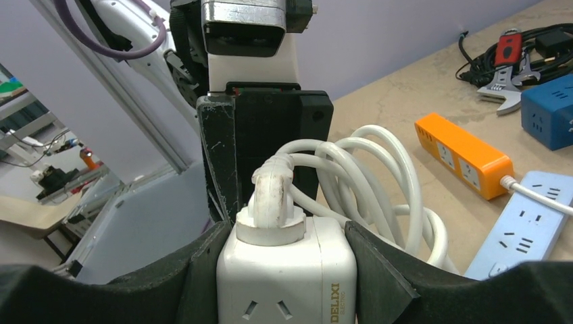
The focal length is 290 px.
- point (179, 42) depth: 24cm
- nearer the camera, point (342, 84) or point (499, 191): Point (499, 191)
- range delta point (141, 125) minus point (520, 206): 44cm
